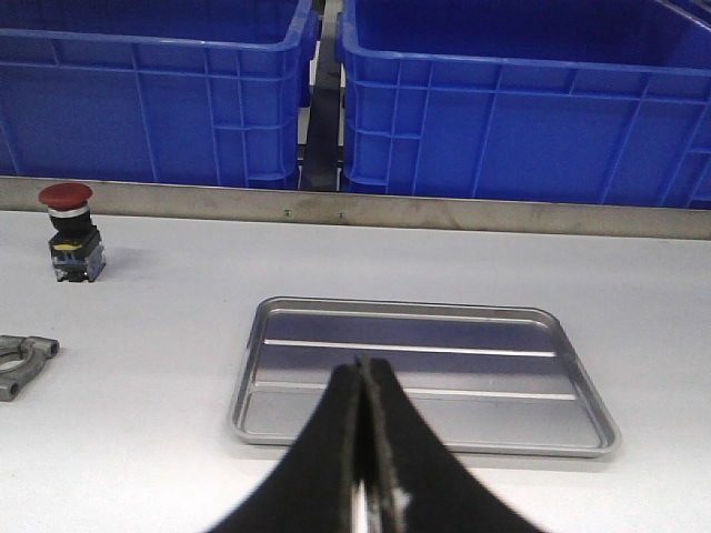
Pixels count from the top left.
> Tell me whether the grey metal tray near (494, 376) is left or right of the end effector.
Right
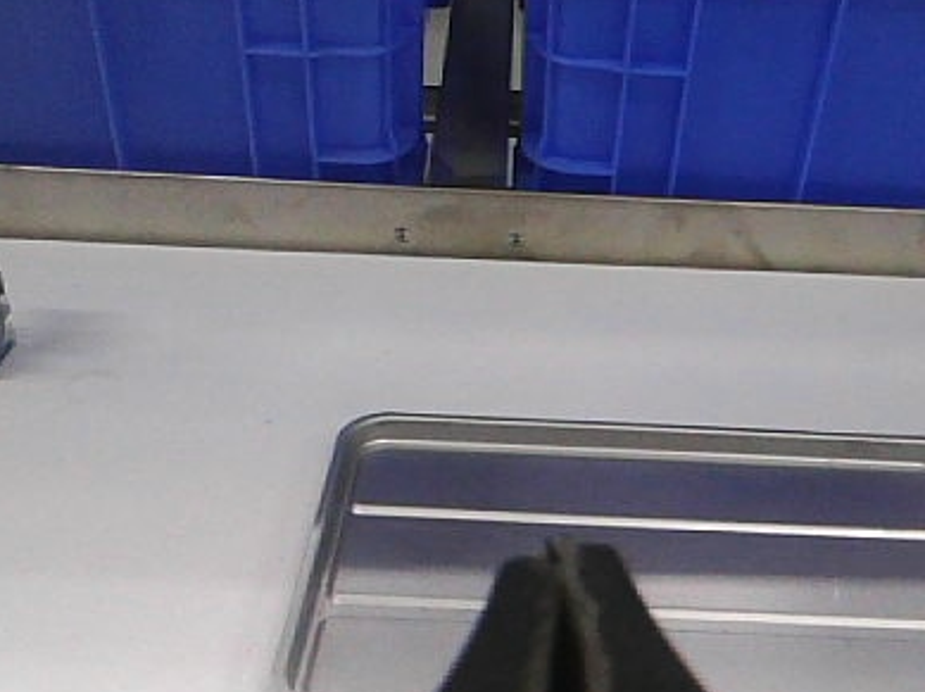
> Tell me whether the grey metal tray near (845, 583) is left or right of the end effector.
Right
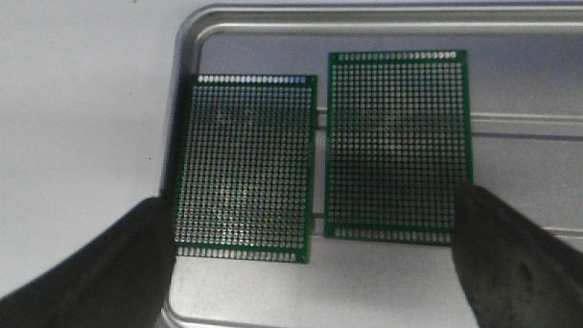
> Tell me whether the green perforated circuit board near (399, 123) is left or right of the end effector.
Right
